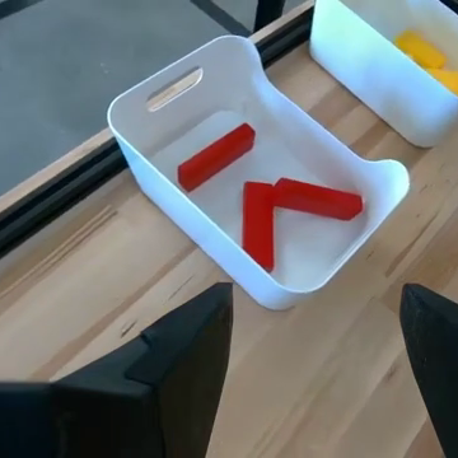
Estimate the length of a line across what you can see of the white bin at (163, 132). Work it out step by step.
True span ≈ 21.2 cm
Opposite edges: (159, 72), (352, 254)
Span in pixels = sqrt((352 - 159)^2 + (254 - 72)^2) = 265 px
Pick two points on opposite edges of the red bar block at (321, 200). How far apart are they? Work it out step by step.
True span ≈ 7.6 cm
Opposite edges: (275, 190), (362, 210)
Span in pixels = sqrt((362 - 275)^2 + (210 - 190)^2) = 89 px
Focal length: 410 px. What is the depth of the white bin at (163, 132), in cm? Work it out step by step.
Distance = focal length * true span / span in pixels = 410 * 21.2 / 265 = 32.8 cm
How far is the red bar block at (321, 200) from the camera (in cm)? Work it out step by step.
Distance = focal length * true span / span in pixels = 410 * 7.6 / 89 = 35.0 cm
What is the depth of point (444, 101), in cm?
36.3
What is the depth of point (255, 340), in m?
0.317
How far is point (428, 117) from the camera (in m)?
0.388
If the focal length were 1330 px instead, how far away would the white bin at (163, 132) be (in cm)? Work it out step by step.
Distance = focal length * true span / span in pixels = 1330 * 21.2 / 265 = 106.4 cm
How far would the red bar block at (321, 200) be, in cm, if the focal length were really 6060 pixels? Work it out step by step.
Distance = focal length * true span / span in pixels = 6060 * 7.6 / 89 = 517.5 cm
